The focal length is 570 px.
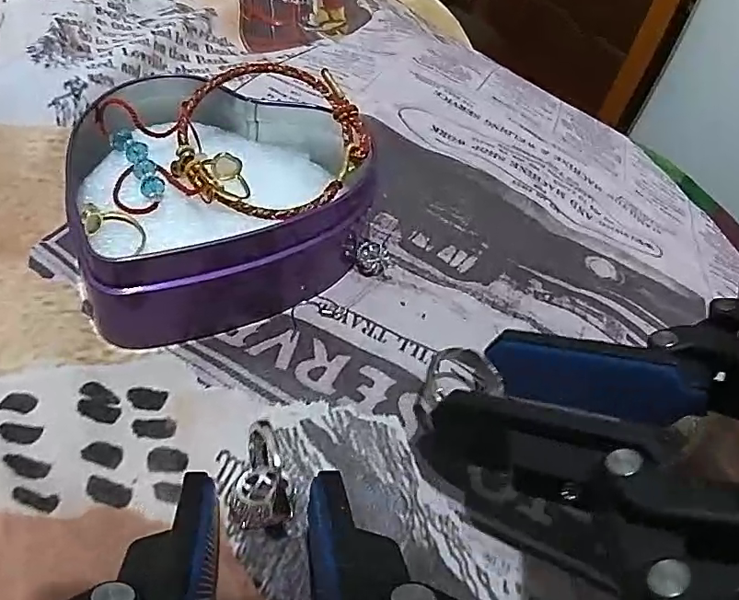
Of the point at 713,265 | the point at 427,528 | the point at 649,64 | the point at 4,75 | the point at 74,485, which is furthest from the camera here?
the point at 649,64

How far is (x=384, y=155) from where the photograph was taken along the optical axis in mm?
231

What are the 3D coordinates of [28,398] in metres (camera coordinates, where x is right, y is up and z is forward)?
(-0.087, -0.024, 0.124)

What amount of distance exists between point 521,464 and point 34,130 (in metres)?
0.20

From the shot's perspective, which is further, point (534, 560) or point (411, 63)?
point (411, 63)

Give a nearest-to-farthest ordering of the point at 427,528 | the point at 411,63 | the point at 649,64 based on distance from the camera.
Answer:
the point at 427,528, the point at 411,63, the point at 649,64

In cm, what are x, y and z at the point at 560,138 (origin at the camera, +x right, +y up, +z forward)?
(10.4, 8.6, 28.3)

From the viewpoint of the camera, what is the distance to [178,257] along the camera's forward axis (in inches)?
5.28

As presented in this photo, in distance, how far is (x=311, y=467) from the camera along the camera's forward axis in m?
0.14

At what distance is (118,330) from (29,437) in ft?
0.13

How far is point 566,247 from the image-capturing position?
216 mm

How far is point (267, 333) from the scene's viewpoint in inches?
6.37

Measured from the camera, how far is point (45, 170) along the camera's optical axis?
179mm

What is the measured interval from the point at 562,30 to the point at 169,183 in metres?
2.01

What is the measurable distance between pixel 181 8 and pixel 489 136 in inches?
7.62

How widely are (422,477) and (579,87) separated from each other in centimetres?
200.5

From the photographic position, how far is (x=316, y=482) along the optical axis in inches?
4.41

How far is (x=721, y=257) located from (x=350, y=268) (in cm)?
21.0

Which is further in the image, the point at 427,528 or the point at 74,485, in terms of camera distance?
the point at 427,528

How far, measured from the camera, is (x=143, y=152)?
17.5 centimetres

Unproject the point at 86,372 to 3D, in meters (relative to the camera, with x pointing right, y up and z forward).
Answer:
(-0.076, -0.019, 0.138)

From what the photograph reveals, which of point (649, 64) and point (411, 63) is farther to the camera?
point (649, 64)

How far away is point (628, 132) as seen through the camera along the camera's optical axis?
117.4 centimetres
